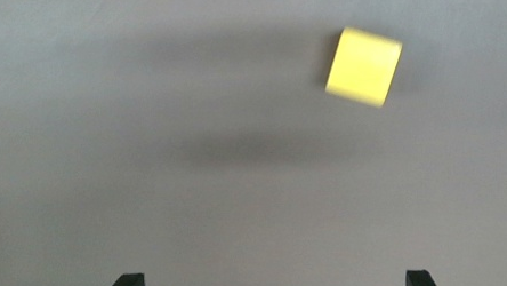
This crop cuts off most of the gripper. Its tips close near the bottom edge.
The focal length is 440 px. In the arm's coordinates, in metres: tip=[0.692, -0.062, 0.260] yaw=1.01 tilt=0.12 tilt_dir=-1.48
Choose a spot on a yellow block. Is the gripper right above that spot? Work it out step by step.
Yellow block: pixel (364, 62)
Spot straight below the gripper: (316, 131)
Offset right in the image ≈ 0.042 m
Offset up in the image ≈ 0.067 m
Image right, in the arm's axes = (cos(yaw), sin(yaw)) = (cos(1.01), sin(1.01)) = (0.532, 0.847)
Image up, in the arm's axes = (-sin(yaw), cos(yaw)) = (-0.847, 0.532)
Move = offset right · image right + offset up · image up = 0.042 · (0.532, 0.847) + 0.067 · (-0.847, 0.532) = (-0.034, 0.071) m
Target = tip + move = (0.692, -0.062) + (-0.034, 0.071) = (0.658, 0.009) m
Length of the move = √((-0.034)² + 0.071²) = 0.079 m
Lined up (within 0.02 m)? 0.079 ≥ 0.02, so no
